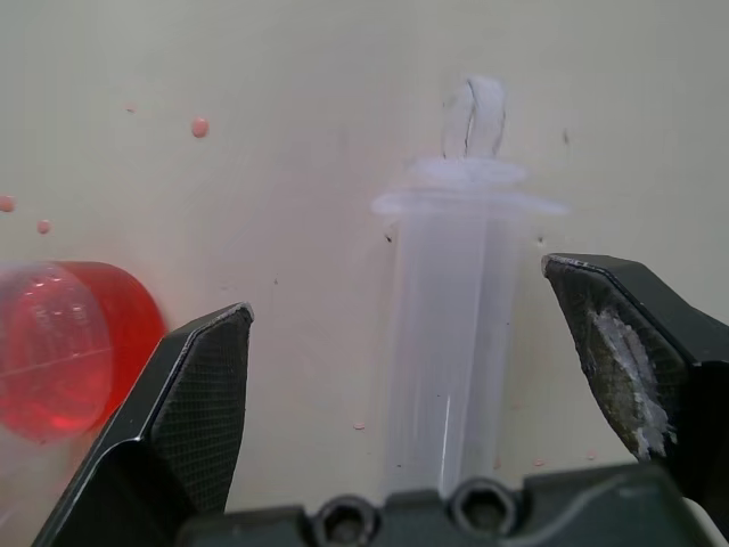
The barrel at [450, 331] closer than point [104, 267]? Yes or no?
yes
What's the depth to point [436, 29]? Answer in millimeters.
Maybe 133 mm.
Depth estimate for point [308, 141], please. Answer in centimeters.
Close to 14.6 cm.
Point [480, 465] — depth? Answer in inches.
Maybe 4.6 in.
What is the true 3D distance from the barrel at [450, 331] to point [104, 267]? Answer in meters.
Somewhere around 0.123 m.
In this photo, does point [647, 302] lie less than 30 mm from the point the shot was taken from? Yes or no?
no
